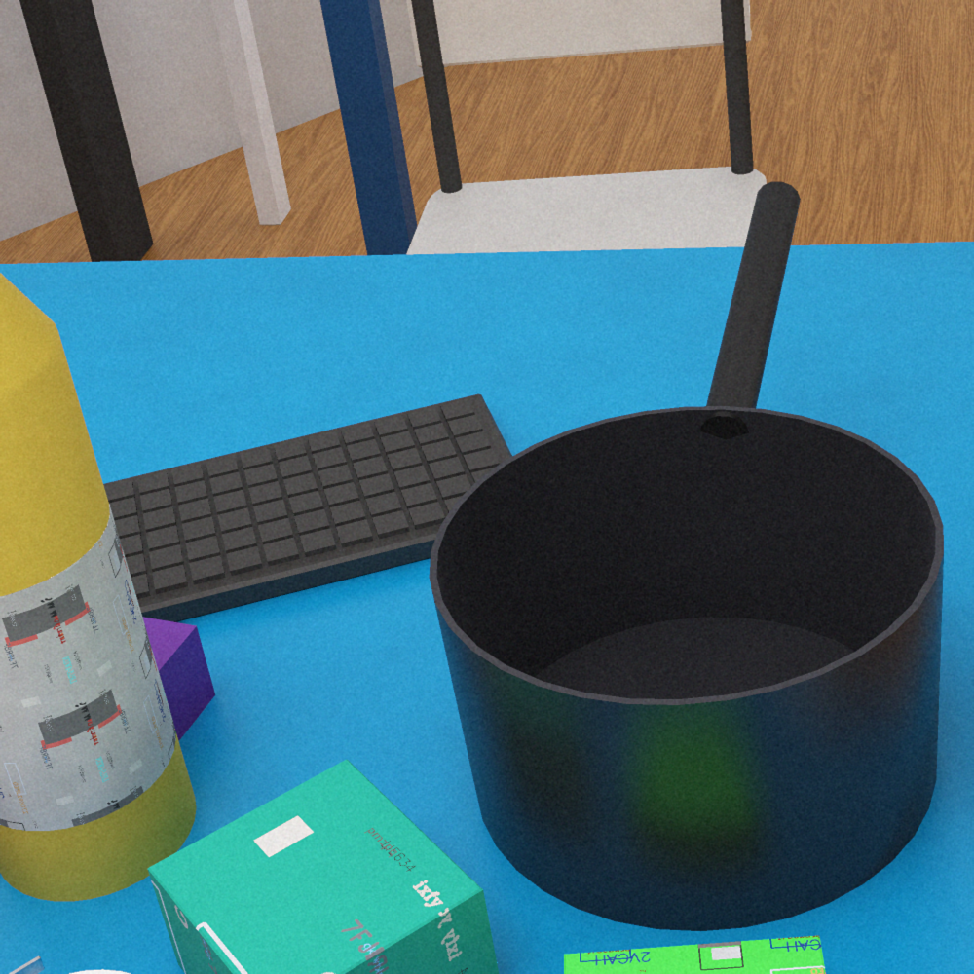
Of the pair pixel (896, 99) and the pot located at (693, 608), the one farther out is pixel (896, 99).
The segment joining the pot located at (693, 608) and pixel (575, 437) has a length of 11.2 centimetres.
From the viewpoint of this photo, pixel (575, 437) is 80.6 centimetres away.
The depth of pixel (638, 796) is 67.3 centimetres.
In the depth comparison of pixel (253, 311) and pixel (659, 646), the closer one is pixel (659, 646).
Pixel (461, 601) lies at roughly 77.4 centimetres from the camera.
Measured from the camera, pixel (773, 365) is 105.6 centimetres away.
